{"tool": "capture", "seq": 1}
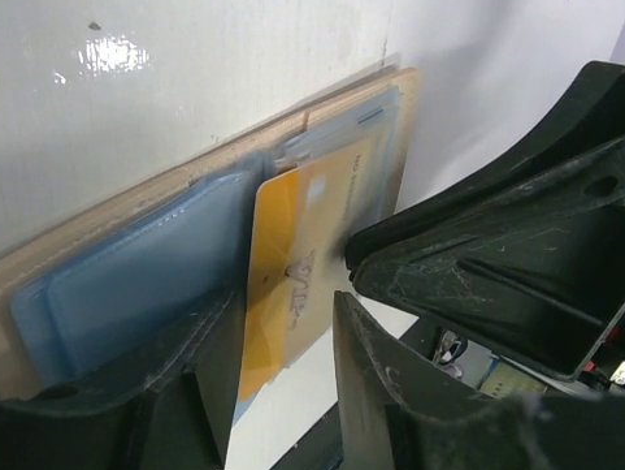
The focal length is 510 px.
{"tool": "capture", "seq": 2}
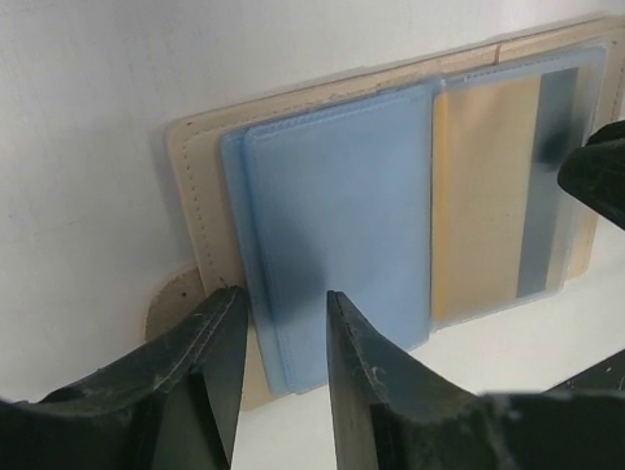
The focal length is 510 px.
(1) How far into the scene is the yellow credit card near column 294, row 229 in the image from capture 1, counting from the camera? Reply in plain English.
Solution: The yellow credit card near column 294, row 229 in the image from capture 1 has a depth from the camera of 15.8 cm.
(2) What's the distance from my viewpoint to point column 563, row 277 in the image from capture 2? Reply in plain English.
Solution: Point column 563, row 277 in the image from capture 2 appears at a camera distance of 22.5 cm.
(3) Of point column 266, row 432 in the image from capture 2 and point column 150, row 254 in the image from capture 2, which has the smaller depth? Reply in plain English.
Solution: Out of point column 266, row 432 in the image from capture 2 and point column 150, row 254 in the image from capture 2, closest to the camera is point column 150, row 254 in the image from capture 2.
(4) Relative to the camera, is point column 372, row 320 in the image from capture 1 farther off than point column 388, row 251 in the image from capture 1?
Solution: Nope
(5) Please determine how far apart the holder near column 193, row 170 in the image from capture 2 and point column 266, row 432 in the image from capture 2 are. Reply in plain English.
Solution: Straight-line distance, the holder near column 193, row 170 in the image from capture 2 to point column 266, row 432 in the image from capture 2: 11.1 cm.
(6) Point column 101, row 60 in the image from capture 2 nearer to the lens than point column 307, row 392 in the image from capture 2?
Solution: Yep
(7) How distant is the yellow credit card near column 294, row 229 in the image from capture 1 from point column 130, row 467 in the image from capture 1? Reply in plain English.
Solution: The estimated distance from the yellow credit card near column 294, row 229 in the image from capture 1 to point column 130, row 467 in the image from capture 1 is 10.6 cm.
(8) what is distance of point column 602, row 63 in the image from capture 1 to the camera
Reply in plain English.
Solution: From where the picture was taken, point column 602, row 63 in the image from capture 1 is about 19.0 cm away.
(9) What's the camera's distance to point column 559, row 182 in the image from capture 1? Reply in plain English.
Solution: From where the picture was taken, point column 559, row 182 in the image from capture 1 is about 16.5 cm away.
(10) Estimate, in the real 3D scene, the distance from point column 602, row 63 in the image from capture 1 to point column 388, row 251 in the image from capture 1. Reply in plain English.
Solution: Measured point to point, point column 602, row 63 in the image from capture 1 and point column 388, row 251 in the image from capture 1 are 11.0 cm apart.
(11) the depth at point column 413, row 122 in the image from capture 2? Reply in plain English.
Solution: From the lens, point column 413, row 122 in the image from capture 2 is about 15.2 cm away.
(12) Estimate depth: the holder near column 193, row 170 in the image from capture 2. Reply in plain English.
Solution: The holder near column 193, row 170 in the image from capture 2 sits 13.3 cm from the camera.
